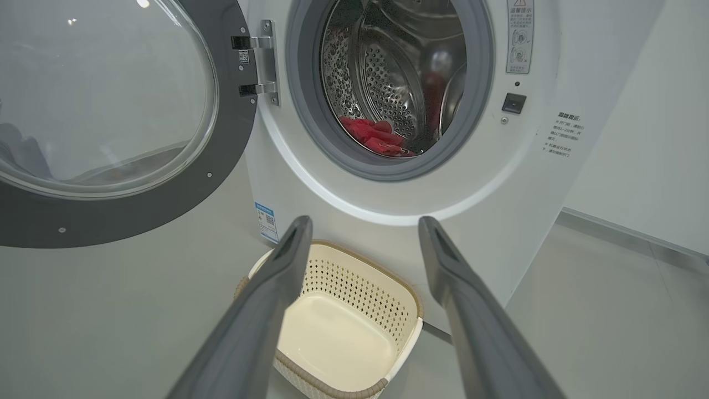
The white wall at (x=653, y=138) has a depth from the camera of 722 millimetres.
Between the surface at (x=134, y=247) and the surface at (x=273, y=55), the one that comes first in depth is the surface at (x=273, y=55).
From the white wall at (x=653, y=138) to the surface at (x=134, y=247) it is 1507 millimetres.
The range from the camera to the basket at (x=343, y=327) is 598 millimetres.
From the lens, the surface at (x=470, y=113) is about 362 millimetres away.
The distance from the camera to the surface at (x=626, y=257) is 872 millimetres.
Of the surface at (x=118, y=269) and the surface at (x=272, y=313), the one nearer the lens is the surface at (x=272, y=313).
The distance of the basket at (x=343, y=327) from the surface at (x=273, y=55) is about 558 millimetres.
